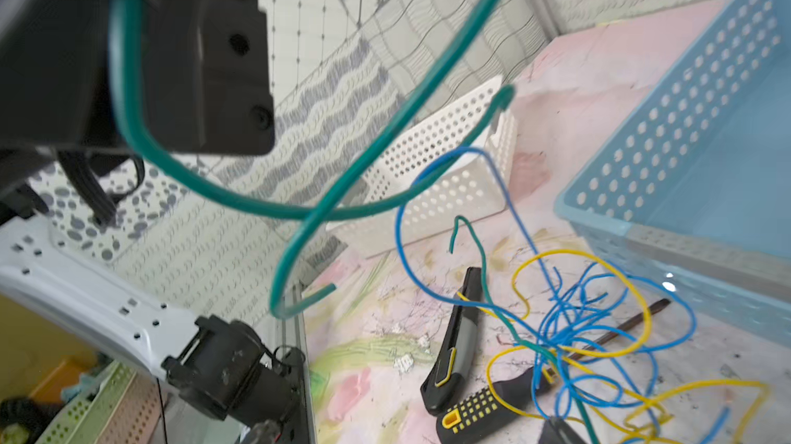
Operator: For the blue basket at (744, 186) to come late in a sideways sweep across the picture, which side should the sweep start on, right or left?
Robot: left
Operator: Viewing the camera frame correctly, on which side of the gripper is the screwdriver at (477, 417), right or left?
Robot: right
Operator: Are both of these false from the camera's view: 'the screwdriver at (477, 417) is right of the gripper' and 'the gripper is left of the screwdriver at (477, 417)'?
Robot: no
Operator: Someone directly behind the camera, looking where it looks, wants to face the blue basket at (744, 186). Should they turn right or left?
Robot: right
